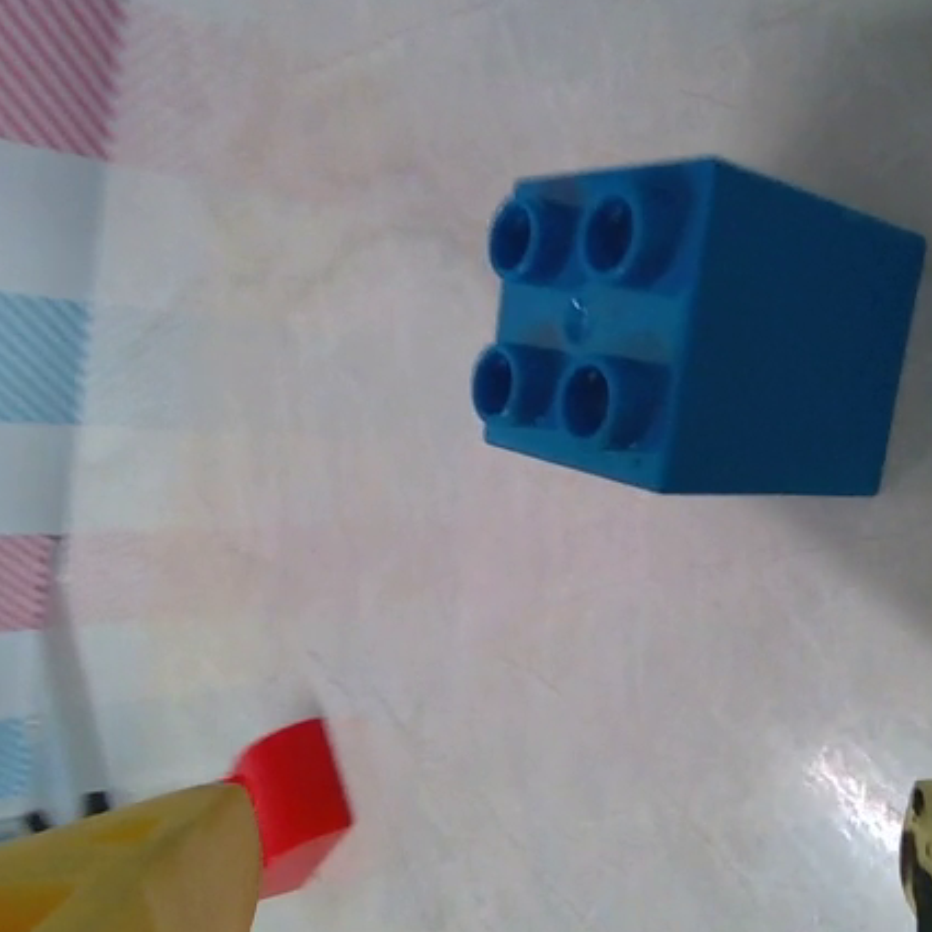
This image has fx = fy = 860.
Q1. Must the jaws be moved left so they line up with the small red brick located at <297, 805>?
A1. yes

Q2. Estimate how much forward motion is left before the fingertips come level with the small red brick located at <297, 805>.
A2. About 3.8 inches, forward only.

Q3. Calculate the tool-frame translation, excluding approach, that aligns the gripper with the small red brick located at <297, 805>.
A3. It's 2.8 inches to the left and 3.8 inches down in the gripper's frame.

